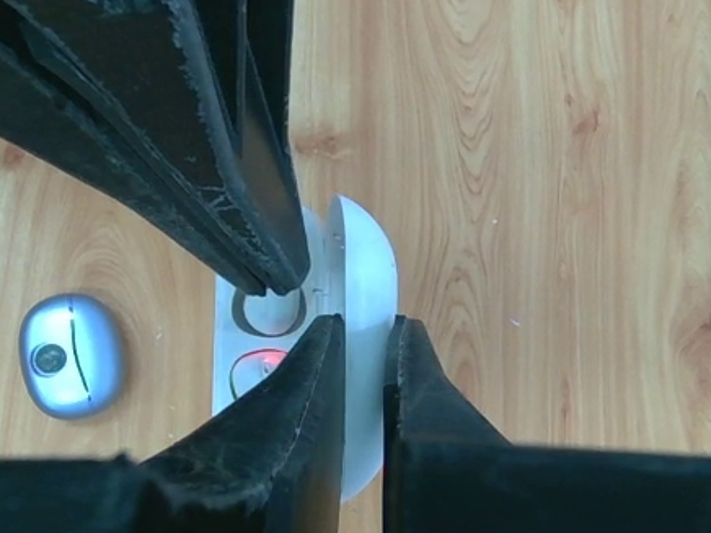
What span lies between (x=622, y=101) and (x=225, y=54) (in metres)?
0.43

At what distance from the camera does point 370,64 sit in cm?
43.7

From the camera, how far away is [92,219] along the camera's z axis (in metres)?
0.39

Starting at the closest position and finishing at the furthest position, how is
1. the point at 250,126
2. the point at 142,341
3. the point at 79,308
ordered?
the point at 250,126, the point at 79,308, the point at 142,341

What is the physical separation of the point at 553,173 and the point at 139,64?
40.5cm

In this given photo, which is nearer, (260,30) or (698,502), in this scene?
(698,502)

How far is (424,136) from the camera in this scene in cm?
43.7

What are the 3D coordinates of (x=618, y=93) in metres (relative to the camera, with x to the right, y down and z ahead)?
(0.182, -0.119, 0.471)

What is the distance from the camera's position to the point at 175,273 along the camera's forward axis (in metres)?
0.39

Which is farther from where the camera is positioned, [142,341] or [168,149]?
[142,341]

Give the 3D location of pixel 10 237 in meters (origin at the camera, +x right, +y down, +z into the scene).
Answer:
(-0.183, -0.016, 0.379)

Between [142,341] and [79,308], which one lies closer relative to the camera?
[79,308]

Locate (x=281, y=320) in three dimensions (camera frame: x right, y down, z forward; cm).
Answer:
(-1.5, 1.1, 14.9)

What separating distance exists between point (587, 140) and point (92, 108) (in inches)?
16.61

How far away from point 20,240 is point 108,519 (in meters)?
0.38

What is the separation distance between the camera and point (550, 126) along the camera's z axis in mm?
457

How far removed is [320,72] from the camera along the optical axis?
42.9cm

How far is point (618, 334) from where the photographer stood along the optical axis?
445mm

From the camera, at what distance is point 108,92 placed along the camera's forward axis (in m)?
0.08

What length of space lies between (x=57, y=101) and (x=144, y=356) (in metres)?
0.32

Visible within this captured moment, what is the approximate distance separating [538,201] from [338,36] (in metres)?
0.17

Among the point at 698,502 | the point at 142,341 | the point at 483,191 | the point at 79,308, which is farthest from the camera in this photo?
the point at 483,191

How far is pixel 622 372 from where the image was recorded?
441 millimetres
